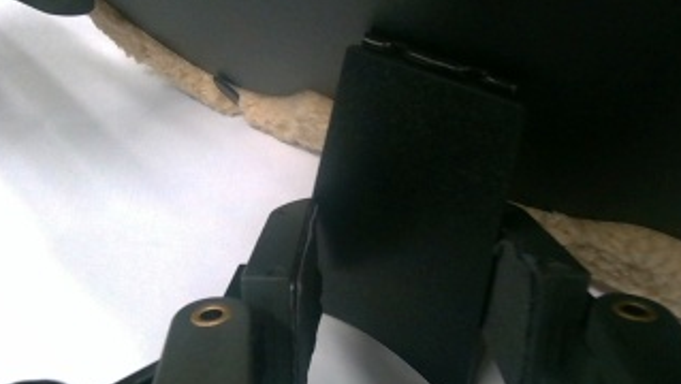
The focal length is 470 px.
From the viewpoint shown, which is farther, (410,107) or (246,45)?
(246,45)

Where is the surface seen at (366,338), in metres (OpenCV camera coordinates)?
(0.006, 0.034, 0.106)

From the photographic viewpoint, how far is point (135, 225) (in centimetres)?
15.0

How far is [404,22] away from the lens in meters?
0.09

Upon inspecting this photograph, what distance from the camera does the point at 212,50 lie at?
15.7cm

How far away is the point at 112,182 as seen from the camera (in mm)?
162

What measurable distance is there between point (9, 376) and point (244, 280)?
0.10 m

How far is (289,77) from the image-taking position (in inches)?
5.67

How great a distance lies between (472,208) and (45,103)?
0.604 ft

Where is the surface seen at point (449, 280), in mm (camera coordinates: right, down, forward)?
(21, 17, 87)

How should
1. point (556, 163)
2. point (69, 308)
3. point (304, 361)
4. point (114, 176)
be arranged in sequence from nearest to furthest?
point (304, 361)
point (556, 163)
point (69, 308)
point (114, 176)

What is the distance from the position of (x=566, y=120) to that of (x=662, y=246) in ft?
0.15

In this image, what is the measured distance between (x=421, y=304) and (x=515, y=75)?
0.05 meters

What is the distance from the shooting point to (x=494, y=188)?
8.0 cm

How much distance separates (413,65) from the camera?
0.08 m

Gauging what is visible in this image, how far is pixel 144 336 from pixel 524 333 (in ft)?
0.33

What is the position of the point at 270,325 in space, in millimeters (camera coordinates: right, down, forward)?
(-11, 21, 71)

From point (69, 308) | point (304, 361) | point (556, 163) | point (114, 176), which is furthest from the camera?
point (114, 176)

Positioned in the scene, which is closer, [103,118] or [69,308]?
[69,308]

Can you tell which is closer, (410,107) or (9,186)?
(410,107)

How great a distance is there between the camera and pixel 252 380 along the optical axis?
56mm

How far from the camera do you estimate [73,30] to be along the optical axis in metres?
0.22

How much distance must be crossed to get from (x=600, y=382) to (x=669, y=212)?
0.186ft
